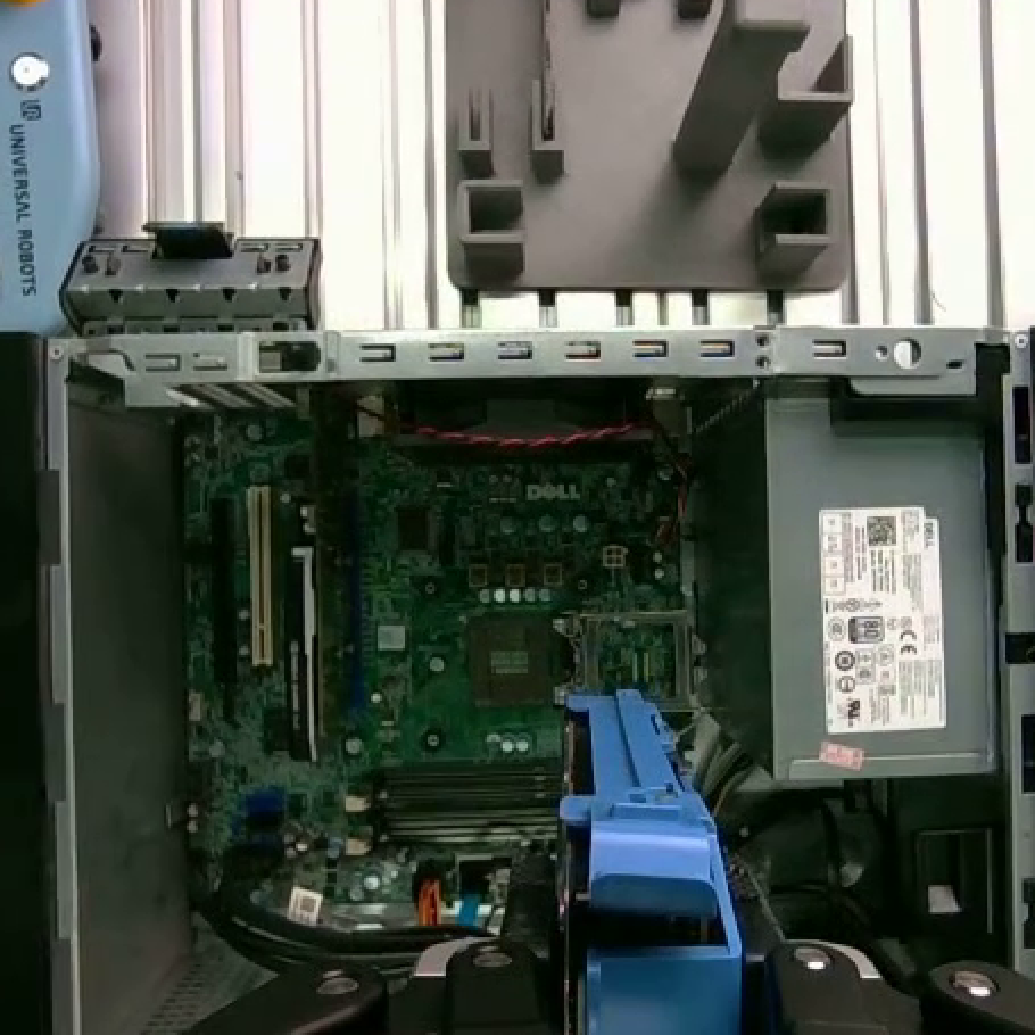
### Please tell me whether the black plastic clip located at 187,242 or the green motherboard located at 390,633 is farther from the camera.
the green motherboard

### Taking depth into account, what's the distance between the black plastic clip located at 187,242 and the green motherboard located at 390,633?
20.1 centimeters

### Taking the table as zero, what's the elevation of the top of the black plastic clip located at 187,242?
13.8 centimeters

